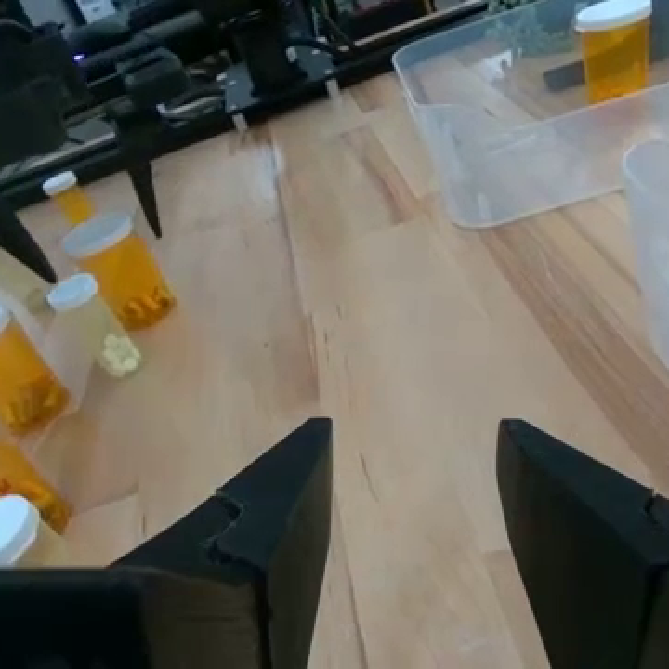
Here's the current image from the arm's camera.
Which sideways direction, left or right, would bring the gripper nearer to the small pale bottle at column 75, row 298 as the camera sees it?
Answer:
Left
If each half of the frame held a separate inventory, which half's inventory, right or left, would contain the small pale bottle at column 75, row 298?
Answer:
Left
